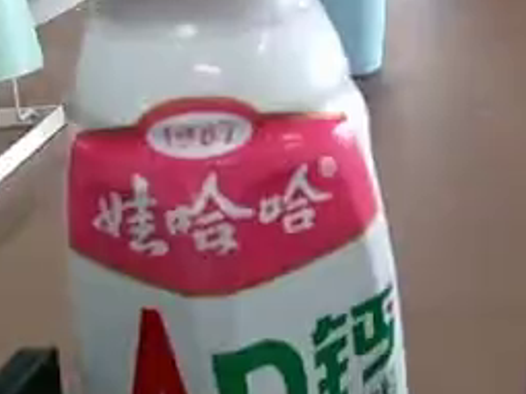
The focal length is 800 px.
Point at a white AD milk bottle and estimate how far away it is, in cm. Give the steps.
Position in the image: (242, 254)
Opposite edges: (69, 243), (385, 209)
Apparent span = √((385 - 69)² + (243 - 209)²) = 318 px
Real span ≈ 4.8 cm
Distance = focal length · real span / apparent span = 800 · 4.8 / 318 = 12.1 cm
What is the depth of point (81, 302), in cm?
12.2
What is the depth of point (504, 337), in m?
0.33
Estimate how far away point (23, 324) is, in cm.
35.9
